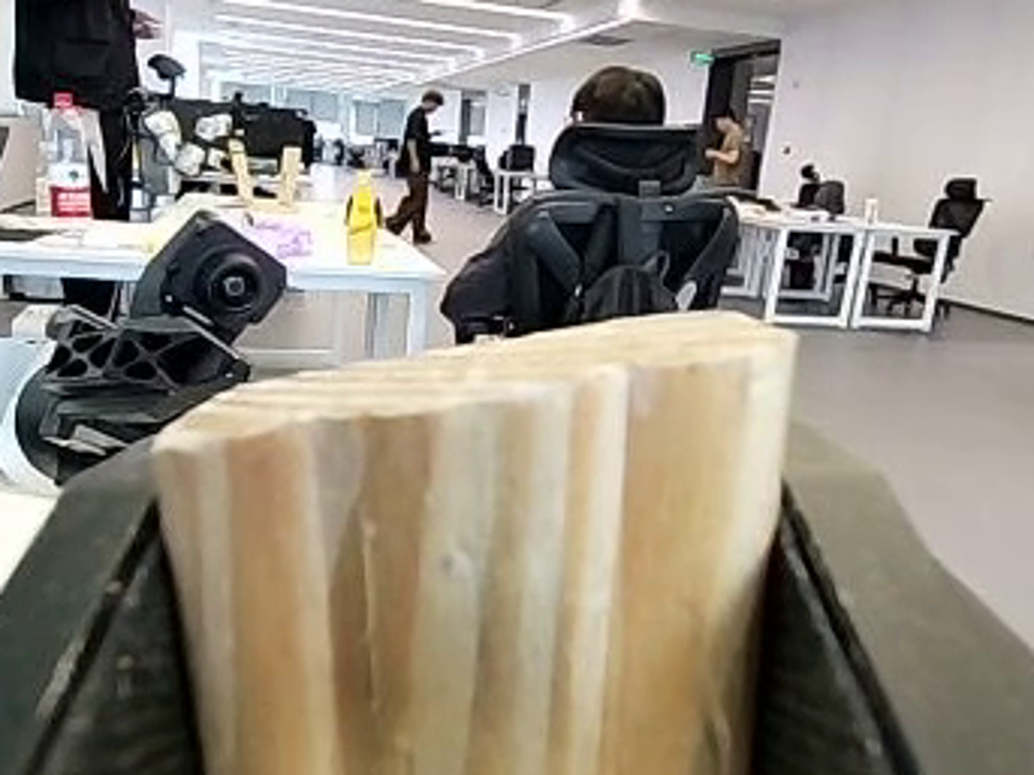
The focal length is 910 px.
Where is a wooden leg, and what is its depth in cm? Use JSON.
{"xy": [468, 565], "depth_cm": 6.6}
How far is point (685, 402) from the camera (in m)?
0.07
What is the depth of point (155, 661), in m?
0.07
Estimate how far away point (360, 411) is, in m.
0.06
